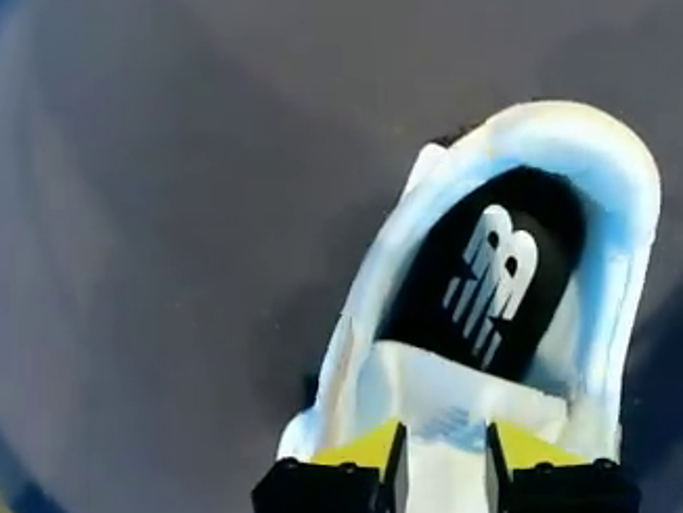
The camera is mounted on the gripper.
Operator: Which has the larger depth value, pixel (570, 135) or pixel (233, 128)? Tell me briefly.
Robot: Pixel (233, 128).
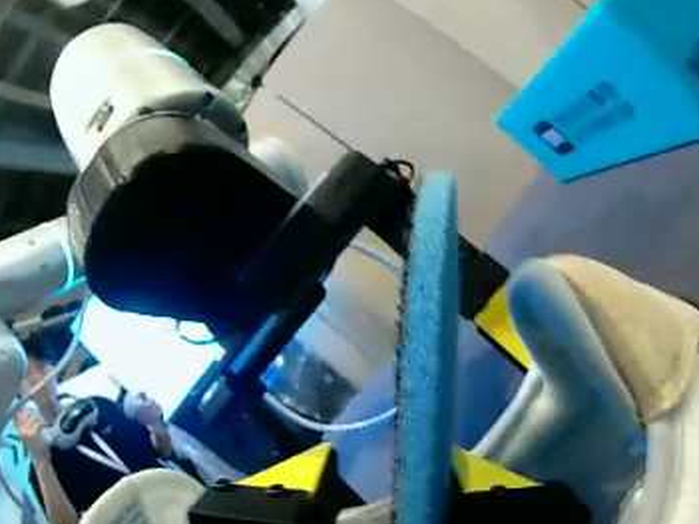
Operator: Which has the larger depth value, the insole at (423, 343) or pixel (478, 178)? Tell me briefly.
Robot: Pixel (478, 178).
